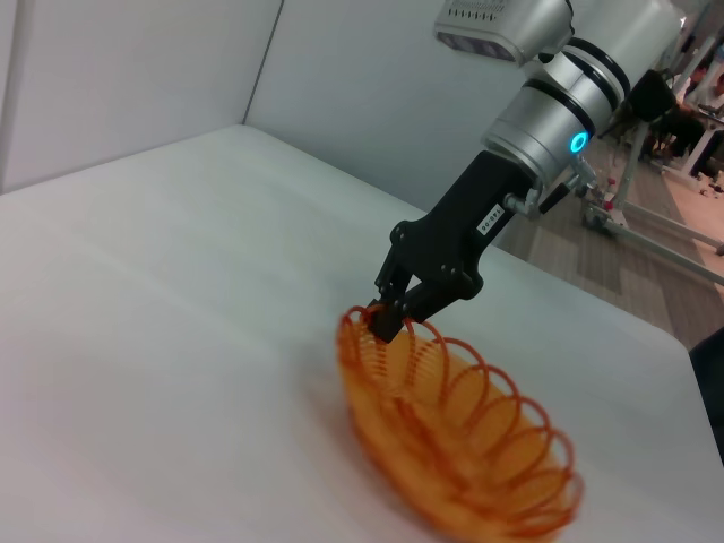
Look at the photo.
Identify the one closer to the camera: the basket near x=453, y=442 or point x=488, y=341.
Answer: The basket near x=453, y=442.
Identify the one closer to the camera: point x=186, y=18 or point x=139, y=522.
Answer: Point x=139, y=522.
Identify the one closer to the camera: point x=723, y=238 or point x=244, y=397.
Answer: Point x=244, y=397.
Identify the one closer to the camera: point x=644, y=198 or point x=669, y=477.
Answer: Point x=669, y=477.
